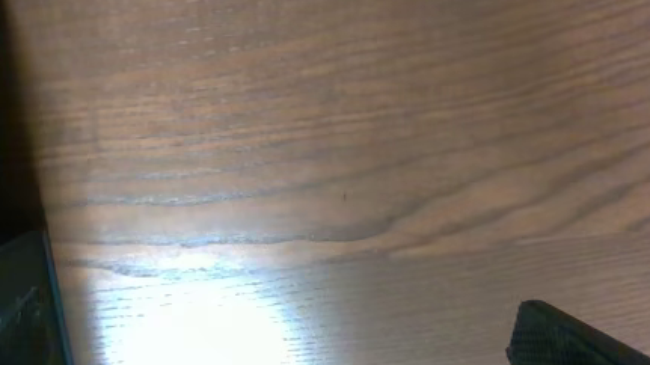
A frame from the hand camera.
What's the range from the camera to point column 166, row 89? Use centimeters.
27.9

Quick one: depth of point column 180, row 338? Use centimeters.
30.4

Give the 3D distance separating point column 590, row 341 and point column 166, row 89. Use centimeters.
25.2

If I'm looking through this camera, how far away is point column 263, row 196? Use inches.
11.6

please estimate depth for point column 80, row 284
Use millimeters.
292

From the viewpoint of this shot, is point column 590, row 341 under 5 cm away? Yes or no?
No

